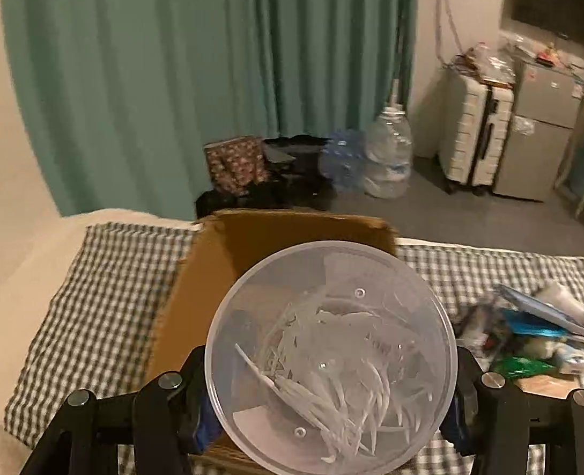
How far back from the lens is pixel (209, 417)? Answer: 76 millimeters
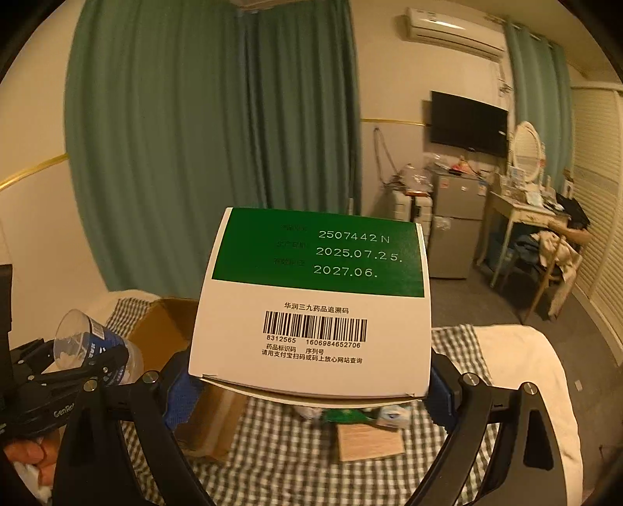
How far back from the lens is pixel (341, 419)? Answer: 315 millimeters
